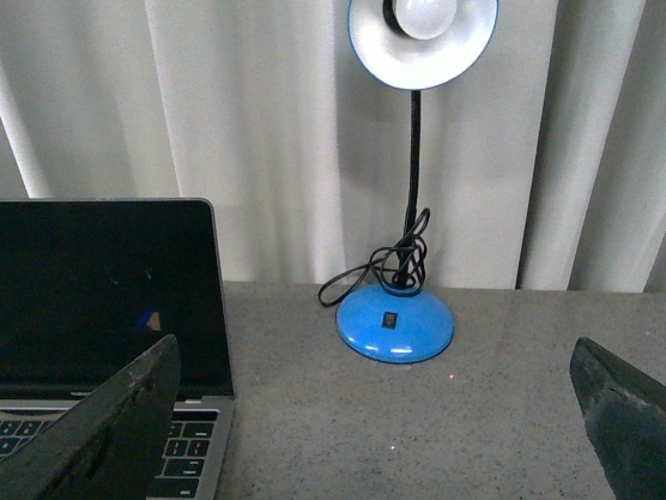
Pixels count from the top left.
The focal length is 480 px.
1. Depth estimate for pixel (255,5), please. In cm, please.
48 centimetres.
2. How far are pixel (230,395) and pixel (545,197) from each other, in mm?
424 millimetres.
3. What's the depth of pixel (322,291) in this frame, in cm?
63 centimetres.
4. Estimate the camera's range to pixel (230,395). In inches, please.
18 inches.
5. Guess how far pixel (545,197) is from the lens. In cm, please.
57 centimetres.
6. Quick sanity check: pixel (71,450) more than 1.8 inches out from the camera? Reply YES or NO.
YES.
